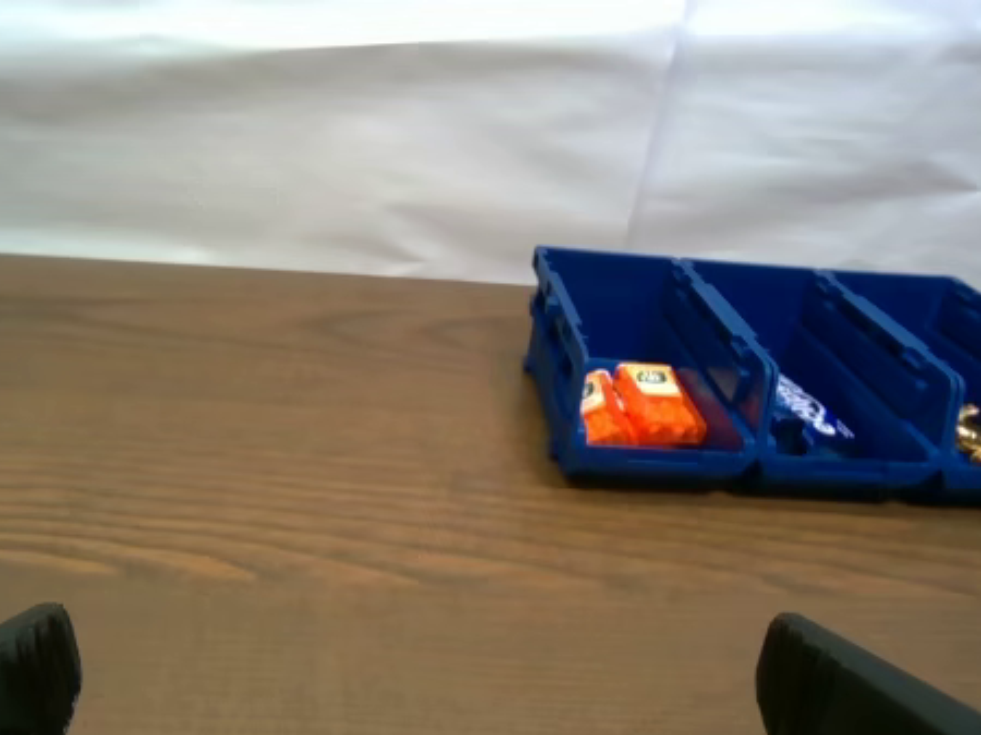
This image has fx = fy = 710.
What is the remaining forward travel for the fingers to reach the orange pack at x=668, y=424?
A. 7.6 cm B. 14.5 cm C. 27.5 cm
C

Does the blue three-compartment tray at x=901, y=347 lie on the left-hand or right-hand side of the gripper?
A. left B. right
B

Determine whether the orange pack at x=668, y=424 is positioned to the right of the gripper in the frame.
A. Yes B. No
A

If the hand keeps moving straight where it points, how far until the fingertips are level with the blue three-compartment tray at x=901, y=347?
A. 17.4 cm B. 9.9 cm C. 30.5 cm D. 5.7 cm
C

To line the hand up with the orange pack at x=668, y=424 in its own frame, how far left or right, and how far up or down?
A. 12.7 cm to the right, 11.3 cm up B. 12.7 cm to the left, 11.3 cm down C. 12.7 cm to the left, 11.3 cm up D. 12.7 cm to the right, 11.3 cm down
D

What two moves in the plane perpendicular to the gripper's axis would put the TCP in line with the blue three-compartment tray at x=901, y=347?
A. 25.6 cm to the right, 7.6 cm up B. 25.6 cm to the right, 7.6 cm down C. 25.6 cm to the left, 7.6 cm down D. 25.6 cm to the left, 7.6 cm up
B

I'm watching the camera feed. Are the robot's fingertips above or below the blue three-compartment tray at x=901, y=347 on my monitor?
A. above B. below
B

